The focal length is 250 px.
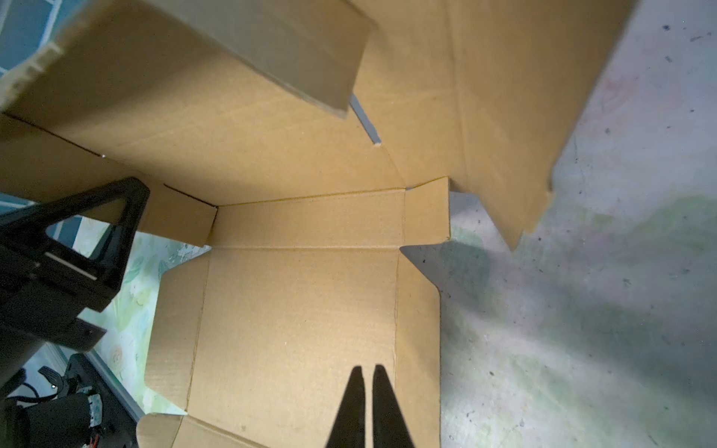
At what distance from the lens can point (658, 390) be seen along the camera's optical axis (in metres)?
0.134

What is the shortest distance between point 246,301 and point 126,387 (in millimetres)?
263

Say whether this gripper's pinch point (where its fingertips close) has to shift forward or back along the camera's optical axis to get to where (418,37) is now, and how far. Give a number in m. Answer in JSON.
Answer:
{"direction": "back", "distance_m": 0.033}

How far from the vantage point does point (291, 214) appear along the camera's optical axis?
0.216m

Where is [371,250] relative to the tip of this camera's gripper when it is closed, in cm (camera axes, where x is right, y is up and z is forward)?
(0.6, 3.9, 8.9)

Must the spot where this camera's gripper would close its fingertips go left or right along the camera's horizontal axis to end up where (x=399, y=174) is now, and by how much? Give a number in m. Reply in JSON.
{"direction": "right", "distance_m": 0.022}

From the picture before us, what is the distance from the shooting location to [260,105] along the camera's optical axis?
4.29 inches

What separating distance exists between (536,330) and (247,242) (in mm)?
236

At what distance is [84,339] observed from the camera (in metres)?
0.145

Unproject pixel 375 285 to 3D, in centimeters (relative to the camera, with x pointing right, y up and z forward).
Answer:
(0.7, -3.4, 18.0)

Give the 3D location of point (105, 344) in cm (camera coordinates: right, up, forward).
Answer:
(-37.4, -14.7, 36.3)

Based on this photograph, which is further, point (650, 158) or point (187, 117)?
point (650, 158)

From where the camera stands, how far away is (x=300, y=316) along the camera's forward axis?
20.2cm

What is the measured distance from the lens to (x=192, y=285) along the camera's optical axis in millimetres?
257

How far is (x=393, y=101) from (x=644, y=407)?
198 millimetres

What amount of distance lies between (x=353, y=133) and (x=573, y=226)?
0.148 meters

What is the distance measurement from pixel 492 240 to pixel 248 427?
23.8 cm

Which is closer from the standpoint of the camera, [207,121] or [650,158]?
[207,121]

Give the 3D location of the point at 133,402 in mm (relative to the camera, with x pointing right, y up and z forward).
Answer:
(-293, -198, 318)

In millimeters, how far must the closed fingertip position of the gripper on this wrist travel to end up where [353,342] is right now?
89

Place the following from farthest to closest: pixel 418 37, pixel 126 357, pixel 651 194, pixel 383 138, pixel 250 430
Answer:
pixel 126 357 > pixel 250 430 > pixel 651 194 > pixel 383 138 > pixel 418 37

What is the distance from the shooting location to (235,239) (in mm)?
242

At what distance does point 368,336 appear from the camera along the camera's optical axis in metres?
0.177

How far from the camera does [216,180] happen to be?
19.6 centimetres

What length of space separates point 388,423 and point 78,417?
0.466m

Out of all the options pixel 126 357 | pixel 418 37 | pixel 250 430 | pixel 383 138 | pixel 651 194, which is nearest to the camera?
pixel 418 37

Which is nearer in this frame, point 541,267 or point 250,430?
point 541,267
